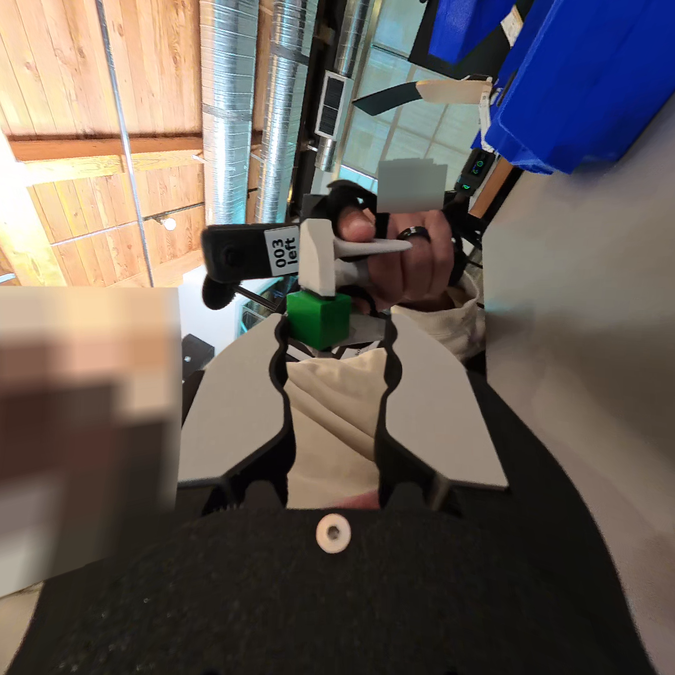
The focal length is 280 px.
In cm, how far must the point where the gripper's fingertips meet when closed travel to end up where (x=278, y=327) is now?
3.8

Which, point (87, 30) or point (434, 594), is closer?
point (434, 594)

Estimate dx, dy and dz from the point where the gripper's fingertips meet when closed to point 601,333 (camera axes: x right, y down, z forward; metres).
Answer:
(0.148, 0.007, 0.014)

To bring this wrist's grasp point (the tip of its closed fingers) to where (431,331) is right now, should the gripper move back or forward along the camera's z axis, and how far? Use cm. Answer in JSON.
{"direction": "forward", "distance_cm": 18.5}

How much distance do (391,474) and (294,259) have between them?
0.21 meters

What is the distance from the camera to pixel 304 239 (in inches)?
5.39

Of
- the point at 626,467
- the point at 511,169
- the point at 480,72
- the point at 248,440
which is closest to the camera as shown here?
the point at 248,440

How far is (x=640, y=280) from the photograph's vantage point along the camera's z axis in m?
0.15

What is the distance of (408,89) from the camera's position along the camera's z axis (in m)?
1.01

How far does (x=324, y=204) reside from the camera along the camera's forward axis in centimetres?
16.6

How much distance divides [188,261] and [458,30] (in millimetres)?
3714

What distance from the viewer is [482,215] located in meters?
0.65

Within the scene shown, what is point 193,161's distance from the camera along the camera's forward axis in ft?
9.19

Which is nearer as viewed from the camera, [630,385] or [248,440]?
[248,440]

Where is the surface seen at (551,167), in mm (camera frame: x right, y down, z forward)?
(184, -146, 243)

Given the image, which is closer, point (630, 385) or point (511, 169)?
point (630, 385)

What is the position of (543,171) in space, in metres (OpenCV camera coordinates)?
(0.232, -0.187, 0.319)

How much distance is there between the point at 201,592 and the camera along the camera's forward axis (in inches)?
1.67

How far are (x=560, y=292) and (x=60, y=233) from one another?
325.4 cm

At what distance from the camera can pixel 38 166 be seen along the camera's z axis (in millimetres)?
1788

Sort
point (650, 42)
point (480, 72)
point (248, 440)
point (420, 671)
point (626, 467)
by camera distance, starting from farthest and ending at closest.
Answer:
1. point (480, 72)
2. point (650, 42)
3. point (626, 467)
4. point (248, 440)
5. point (420, 671)

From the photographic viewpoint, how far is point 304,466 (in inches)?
13.82

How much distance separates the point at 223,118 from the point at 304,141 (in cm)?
210.2

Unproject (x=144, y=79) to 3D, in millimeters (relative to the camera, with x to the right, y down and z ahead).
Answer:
(-1572, -2098, 2305)

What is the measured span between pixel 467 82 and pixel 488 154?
38.0cm

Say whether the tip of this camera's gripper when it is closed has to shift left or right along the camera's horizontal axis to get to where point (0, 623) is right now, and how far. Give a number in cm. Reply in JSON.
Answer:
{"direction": "left", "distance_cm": 27.0}

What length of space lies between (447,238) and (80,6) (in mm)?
3094
